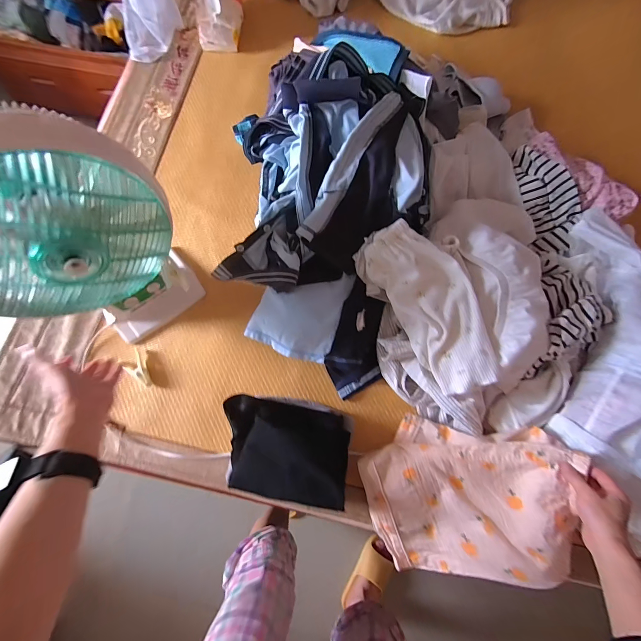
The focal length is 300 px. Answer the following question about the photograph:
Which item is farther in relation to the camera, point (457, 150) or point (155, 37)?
point (155, 37)

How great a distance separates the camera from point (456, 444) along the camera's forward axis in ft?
1.739

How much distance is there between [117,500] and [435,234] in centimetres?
122.6

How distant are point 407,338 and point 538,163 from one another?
451 mm

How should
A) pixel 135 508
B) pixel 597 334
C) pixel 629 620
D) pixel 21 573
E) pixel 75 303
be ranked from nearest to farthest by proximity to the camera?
pixel 21 573 < pixel 629 620 < pixel 75 303 < pixel 597 334 < pixel 135 508

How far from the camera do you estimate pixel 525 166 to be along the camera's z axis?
0.627 meters

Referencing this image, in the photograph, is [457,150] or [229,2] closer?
[457,150]

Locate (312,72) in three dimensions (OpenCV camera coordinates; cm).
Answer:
(-1.3, -39.1, 48.0)

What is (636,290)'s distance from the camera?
533 millimetres

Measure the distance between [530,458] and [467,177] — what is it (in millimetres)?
536

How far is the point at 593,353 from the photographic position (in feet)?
1.814

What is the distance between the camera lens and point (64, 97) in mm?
1182

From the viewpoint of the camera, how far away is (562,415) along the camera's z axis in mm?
525

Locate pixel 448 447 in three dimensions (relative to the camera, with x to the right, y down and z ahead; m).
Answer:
(0.222, 0.220, 0.528)

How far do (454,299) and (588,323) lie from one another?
0.236 m

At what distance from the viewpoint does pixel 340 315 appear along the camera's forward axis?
22.13 inches

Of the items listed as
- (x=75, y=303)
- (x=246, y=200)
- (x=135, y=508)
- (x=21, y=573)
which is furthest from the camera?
(x=135, y=508)

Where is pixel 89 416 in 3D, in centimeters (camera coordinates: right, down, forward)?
(-27.7, 11.5, 36.3)

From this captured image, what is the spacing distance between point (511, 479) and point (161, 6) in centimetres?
124.3

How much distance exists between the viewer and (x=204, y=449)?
1.945ft

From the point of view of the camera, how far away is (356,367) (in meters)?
0.583

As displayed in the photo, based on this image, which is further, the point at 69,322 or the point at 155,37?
the point at 155,37

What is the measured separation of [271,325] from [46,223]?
350 mm
